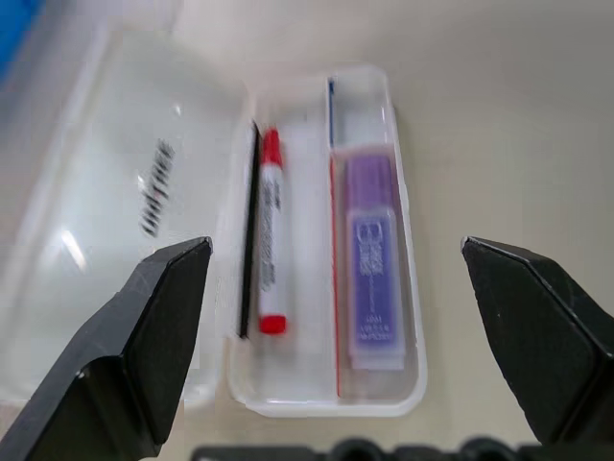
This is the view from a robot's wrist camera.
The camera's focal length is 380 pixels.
A ruler laid along the purple highlighter at (376, 333) would read about 11.3 cm.
For the purple highlighter at (376, 333), the width is 2.4 cm.
The straight-line distance between the purple highlighter at (376, 333) and the red marker at (271, 306) is 5.3 cm.
